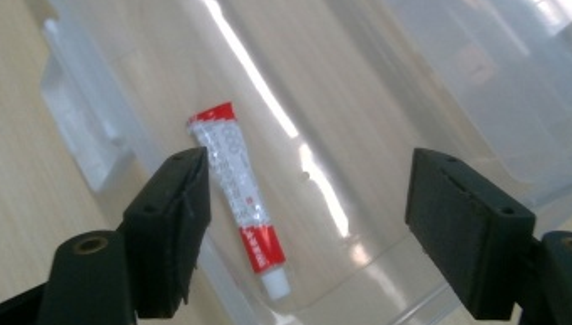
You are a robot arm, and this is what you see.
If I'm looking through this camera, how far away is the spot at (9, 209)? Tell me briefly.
About 22.8 cm.
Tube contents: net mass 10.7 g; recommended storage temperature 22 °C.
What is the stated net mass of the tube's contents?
10.7 g
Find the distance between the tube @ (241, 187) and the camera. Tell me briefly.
Roughly 23.1 cm.
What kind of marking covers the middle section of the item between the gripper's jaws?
Dense small print
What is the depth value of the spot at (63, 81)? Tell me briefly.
Close to 17.8 cm.
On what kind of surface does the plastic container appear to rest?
It appears to rest on a light, wood-toned surface.
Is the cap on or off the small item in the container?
The cap is on.
